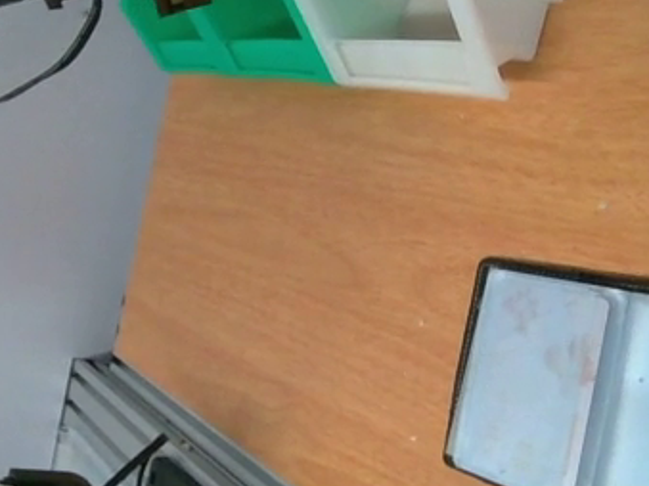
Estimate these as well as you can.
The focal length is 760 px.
Question: Verify: point column 46, row 155 has smaller depth from the camera than point column 265, row 71.
Answer: no

Question: Is point column 437, row 25 nearer than 760 mm to the camera or not?
Answer: yes

Question: Quick one: depth of point column 416, row 454 in millimeters?
Answer: 392

Question: In the actual world, point column 236, row 465 is how far from point column 416, row 454 in millimeters?
Answer: 172

Question: nearer the camera? point column 581, row 54 or point column 179, row 381
Answer: point column 581, row 54

Question: Camera distance of point column 236, row 465 in millimeters?
Answer: 517

Question: Measure the straight-line distance from point column 581, row 54 to point column 437, row 25. Report lengths in millimeters.
Answer: 97

Question: If you stretched a string from point column 265, row 71 straight to point column 46, row 155, how long would it be in millimeters?
Answer: 304

